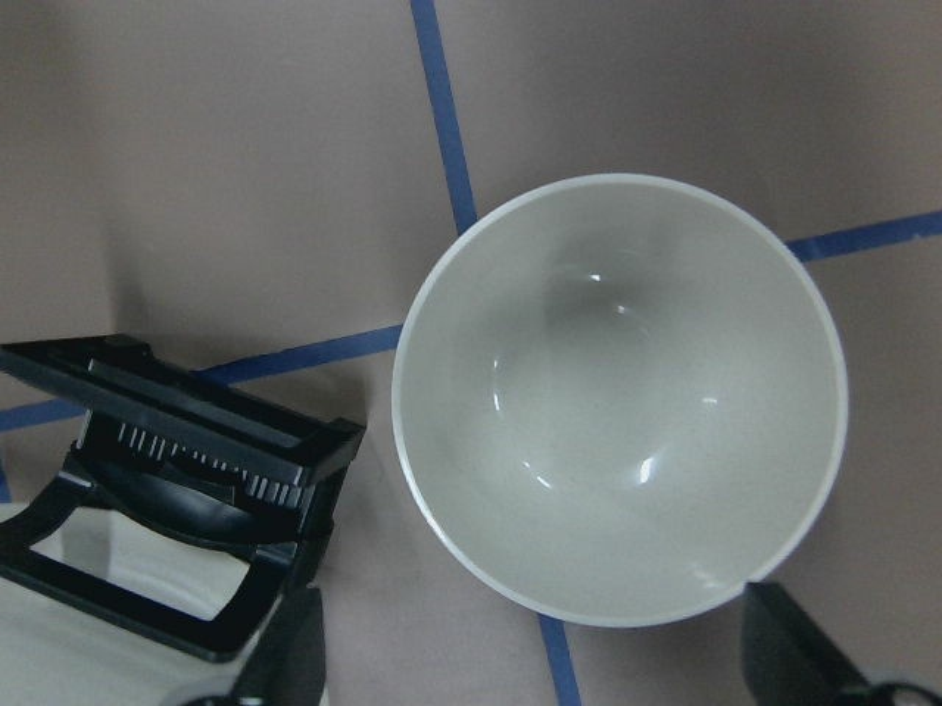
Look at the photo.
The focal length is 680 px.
Measured from the fingertips in the gripper frame, the bowl seen at (620, 378) lies 2 in to the right, 1 in up and 6 in forward.
